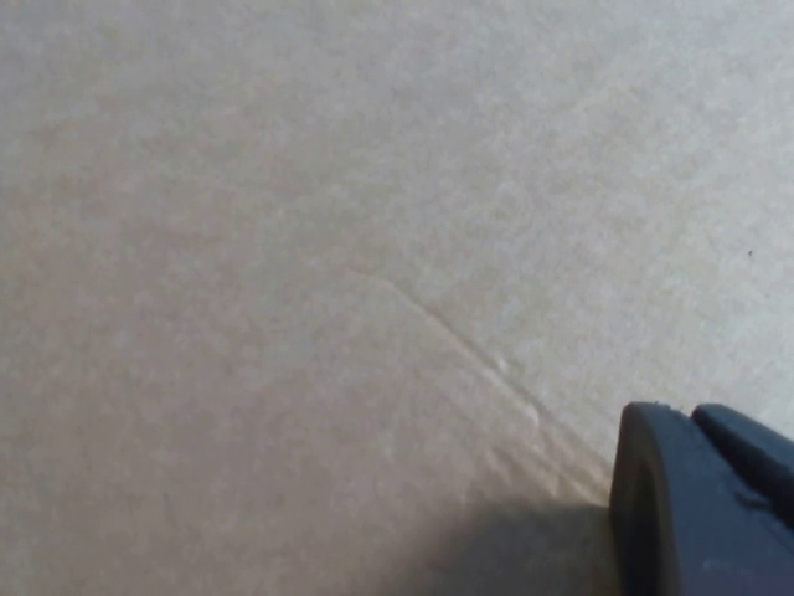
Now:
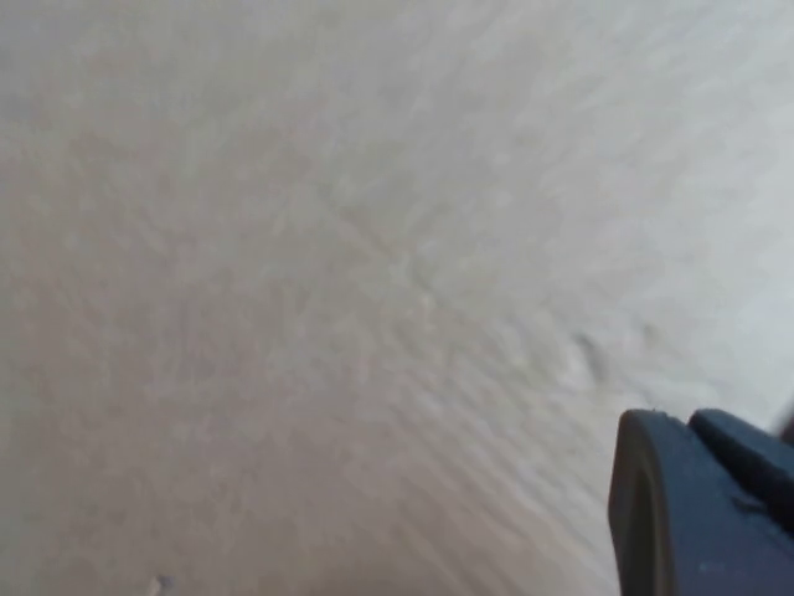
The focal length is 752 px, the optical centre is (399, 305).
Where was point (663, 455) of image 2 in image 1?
on the gripper
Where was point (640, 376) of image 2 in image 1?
hidden
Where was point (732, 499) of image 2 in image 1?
on the gripper
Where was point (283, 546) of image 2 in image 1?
out of view
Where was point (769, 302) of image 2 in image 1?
out of view
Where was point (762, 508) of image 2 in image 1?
on the gripper
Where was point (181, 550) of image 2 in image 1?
out of view
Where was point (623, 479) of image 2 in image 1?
on the gripper
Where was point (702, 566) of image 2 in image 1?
on the gripper
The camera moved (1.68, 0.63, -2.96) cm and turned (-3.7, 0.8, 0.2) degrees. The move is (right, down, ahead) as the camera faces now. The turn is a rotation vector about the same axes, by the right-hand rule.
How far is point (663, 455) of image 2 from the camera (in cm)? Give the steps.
Same point in image 1: it moves with the camera, so can't triangulate
Depth by eye: about 9.9 cm
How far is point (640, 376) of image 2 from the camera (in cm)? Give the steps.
Same point in image 1: hidden, so can't triangulate
Depth by eye: about 33.1 cm
